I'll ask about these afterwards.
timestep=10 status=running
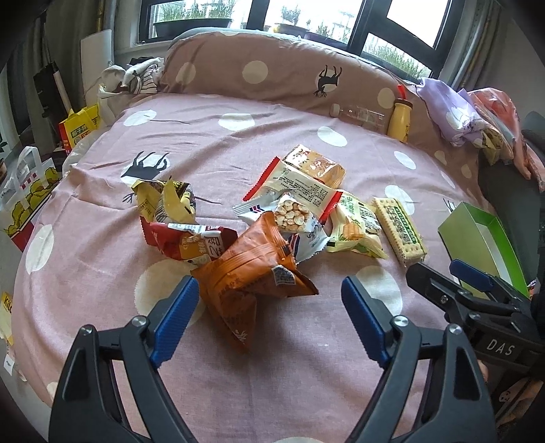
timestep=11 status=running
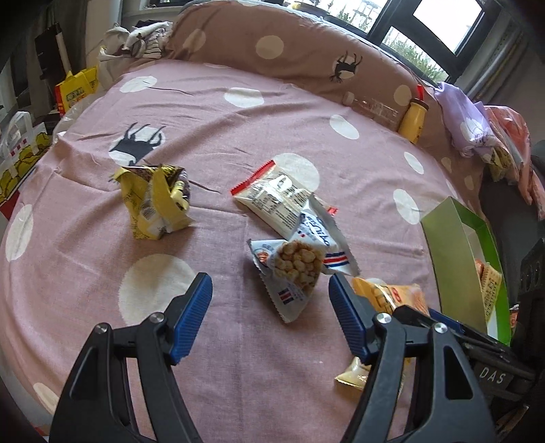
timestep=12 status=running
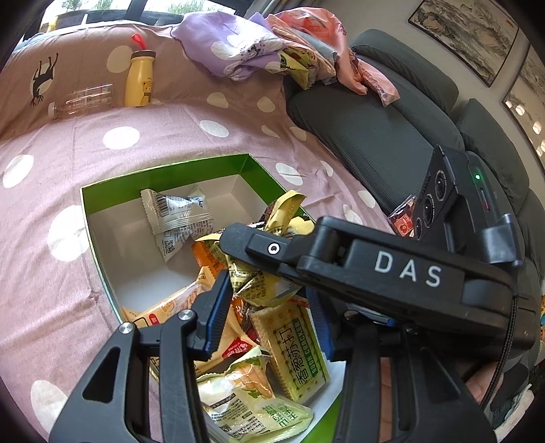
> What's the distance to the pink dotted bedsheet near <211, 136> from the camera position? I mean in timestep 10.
~30.9 cm
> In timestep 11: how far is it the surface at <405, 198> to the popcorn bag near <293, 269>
~27.3 cm
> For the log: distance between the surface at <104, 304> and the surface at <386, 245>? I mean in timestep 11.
~30.1 cm
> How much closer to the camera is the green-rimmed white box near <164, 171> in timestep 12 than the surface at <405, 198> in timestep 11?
12.3 cm
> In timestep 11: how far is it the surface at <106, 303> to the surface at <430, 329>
~20.4 cm
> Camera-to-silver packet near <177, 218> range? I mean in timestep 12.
~17.7 cm
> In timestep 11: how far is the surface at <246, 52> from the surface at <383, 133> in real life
~38.9 cm
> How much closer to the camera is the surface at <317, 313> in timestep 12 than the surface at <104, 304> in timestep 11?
2.9 cm
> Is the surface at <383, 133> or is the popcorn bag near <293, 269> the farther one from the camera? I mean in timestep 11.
The surface at <383, 133>
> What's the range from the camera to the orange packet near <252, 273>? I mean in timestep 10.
~12.3 cm
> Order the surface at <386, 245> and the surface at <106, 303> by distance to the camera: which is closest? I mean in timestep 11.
The surface at <106, 303>
